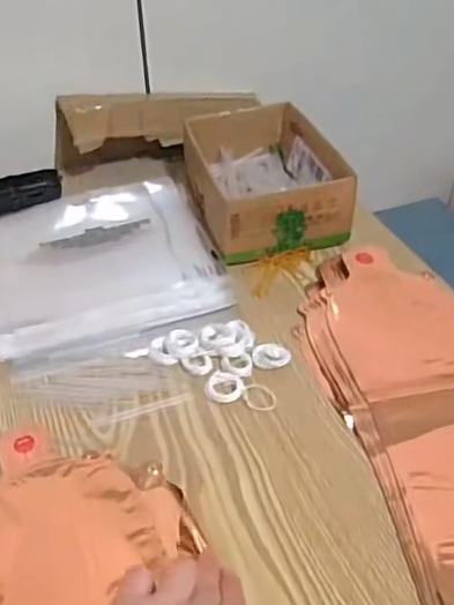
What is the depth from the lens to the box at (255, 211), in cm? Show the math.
Opposite edges: (185, 178), (357, 178)
Real size across the view ≈ 17.6 cm
Size in pixels = 357 − 185 = 172 px
Focal length ≈ 650 px
Depth = focal length × real size ÷ size in pixels = 650 × 17.6 ÷ 172 = 66.5 cm
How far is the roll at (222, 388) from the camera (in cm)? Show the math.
Opposite edges: (204, 386), (245, 386)
Real size across the view ≈ 3.1 cm
Size in pixels = 245 − 204 = 41 px
Depth = focal length × real size ÷ size in pixels = 650 × 3.1 ÷ 41 = 49.1 cm
